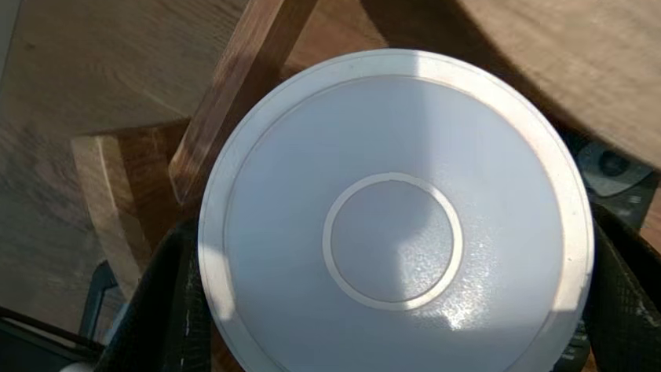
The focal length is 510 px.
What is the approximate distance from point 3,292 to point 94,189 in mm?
810

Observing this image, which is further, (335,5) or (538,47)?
(335,5)

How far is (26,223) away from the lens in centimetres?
79.9

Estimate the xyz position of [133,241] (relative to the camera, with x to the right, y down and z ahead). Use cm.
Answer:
(-7.7, 2.1, 19.3)

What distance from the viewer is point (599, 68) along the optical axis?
0.536 ft

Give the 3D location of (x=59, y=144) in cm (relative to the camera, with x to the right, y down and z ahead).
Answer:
(-42.9, -6.6, 77.5)

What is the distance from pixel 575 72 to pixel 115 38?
0.716 metres

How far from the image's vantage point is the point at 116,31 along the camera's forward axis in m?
0.733

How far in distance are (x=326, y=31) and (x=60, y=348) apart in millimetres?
267

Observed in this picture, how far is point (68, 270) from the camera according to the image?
0.800 m

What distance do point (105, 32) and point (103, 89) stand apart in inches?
3.23

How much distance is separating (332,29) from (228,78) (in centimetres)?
8.7

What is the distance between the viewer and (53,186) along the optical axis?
78.4cm

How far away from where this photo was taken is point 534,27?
0.160 meters

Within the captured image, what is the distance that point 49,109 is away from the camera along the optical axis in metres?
0.768

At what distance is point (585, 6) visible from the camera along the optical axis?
158 millimetres

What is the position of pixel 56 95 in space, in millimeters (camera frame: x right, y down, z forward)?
(-426, -141, 763)

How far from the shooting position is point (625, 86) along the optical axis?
16.5cm

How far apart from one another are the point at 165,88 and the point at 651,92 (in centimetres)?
67.8
